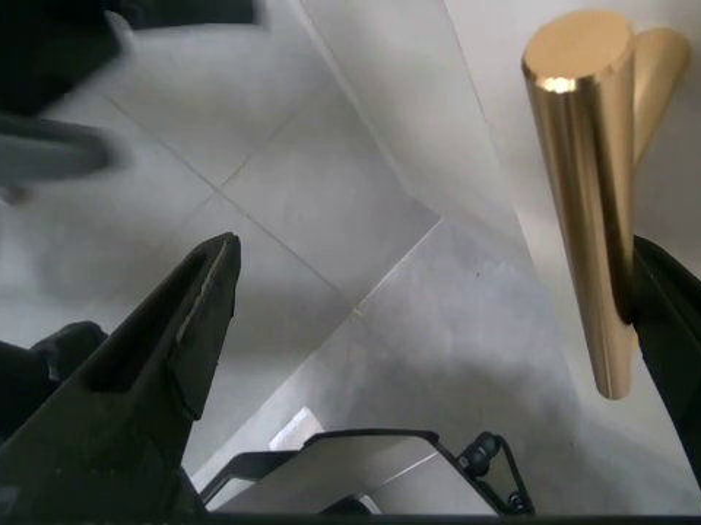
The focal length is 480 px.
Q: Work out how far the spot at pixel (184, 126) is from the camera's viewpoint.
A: 523 millimetres
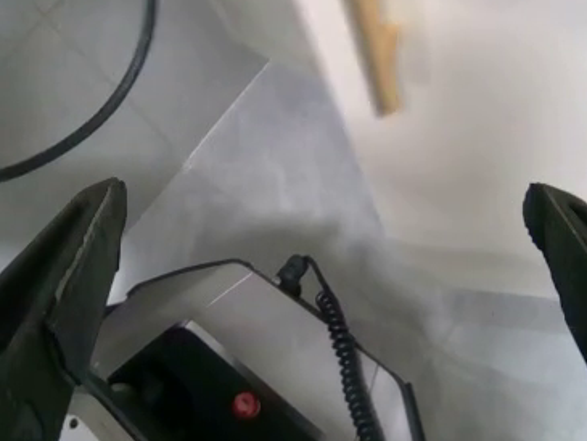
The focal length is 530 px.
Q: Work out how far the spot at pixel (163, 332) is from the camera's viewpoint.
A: 665 millimetres
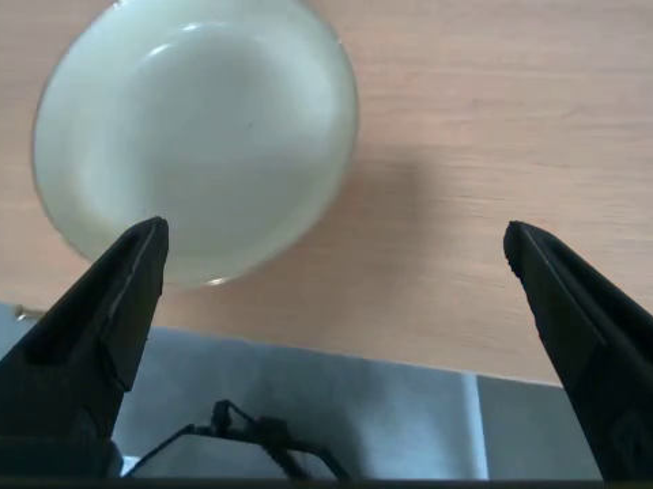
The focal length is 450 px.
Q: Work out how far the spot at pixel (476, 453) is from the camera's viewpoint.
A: 879 millimetres
